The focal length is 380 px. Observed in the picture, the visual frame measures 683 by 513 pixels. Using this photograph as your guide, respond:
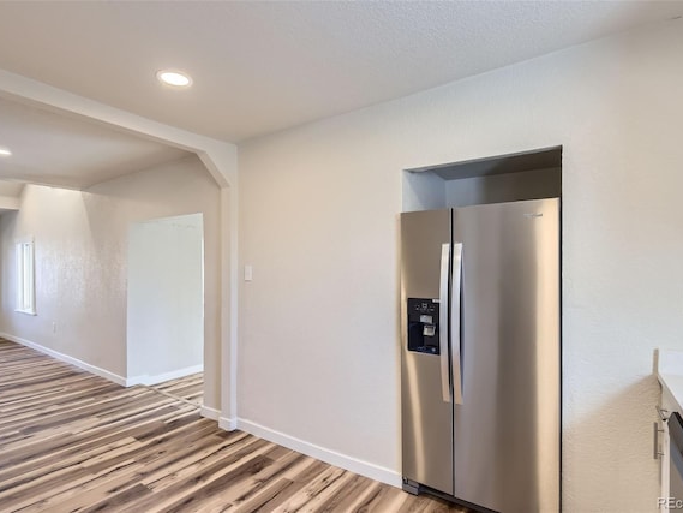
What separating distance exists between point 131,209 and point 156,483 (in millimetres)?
3078

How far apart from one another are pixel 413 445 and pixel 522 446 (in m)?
0.63

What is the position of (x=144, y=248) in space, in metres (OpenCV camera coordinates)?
(-2.36, -0.10, 4.61)

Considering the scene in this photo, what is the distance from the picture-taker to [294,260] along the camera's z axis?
2873 millimetres

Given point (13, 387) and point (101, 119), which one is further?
point (13, 387)

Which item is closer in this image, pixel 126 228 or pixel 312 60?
pixel 312 60

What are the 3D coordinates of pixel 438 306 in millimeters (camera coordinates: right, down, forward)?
(558, 289, 2161)

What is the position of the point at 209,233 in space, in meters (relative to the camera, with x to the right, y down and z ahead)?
(-1.22, -0.21, 3.53)

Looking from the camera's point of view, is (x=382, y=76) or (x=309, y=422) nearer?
(x=382, y=76)

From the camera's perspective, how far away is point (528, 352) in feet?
6.18

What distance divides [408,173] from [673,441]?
1.76 m

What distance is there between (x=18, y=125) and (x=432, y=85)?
303cm

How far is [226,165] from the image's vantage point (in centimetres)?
323

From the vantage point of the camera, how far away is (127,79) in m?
2.12

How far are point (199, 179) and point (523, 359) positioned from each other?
10.2 ft

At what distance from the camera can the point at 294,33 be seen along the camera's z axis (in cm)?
169

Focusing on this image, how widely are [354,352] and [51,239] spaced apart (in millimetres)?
5835

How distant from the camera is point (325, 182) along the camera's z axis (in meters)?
2.69

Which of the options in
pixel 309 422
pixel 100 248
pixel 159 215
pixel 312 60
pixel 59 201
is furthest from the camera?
pixel 59 201

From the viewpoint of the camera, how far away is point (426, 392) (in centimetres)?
220

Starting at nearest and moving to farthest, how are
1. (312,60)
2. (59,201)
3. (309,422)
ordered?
1. (312,60)
2. (309,422)
3. (59,201)

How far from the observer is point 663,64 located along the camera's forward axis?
161 centimetres

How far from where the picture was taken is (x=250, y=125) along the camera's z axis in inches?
112
